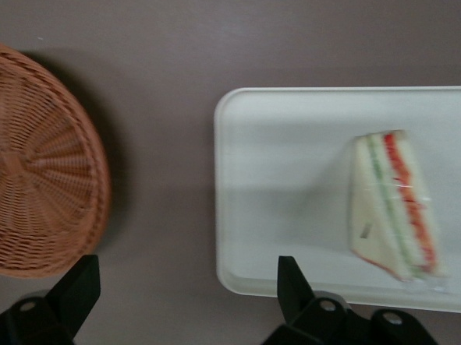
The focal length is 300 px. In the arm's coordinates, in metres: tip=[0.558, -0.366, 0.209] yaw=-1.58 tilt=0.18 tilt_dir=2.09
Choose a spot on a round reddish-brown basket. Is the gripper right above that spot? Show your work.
Round reddish-brown basket: pixel (37, 185)
Where the gripper would land: (229, 162)
Offset right in the image ≈ -0.254 m
Offset up in the image ≈ -0.036 m
Image right, in the arm's axes = (cos(yaw), sin(yaw)) = (cos(-1.58), sin(-1.58)) = (-0.009, -1.000)
Image up, in the arm's axes = (-sin(yaw), cos(yaw)) = (1.000, -0.009)
Move = offset right * image right + offset up * image up = -0.254 * (-0.009, -1.000) + (-0.036) * (1.000, -0.009) = (-0.034, 0.254) m
Goal = tip + move = (0.558, -0.366) + (-0.034, 0.254) = (0.524, -0.112) m
Length of the move = sqrt((-0.034)^2 + 0.254^2) = 0.256 m
Lined up (within 0.02 m)? 0.256 >= 0.02, so no
